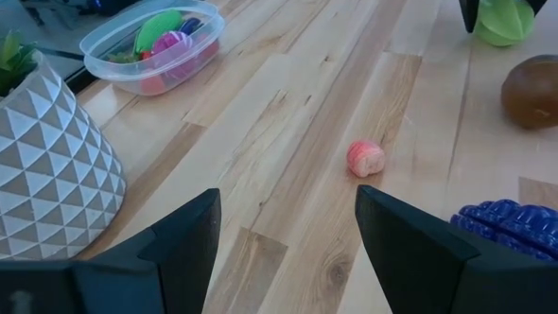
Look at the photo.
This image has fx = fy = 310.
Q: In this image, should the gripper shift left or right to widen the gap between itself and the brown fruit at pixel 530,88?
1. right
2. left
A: 2
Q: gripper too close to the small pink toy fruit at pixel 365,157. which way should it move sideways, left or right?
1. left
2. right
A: 1
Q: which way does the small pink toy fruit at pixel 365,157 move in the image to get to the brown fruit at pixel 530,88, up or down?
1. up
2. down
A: 1
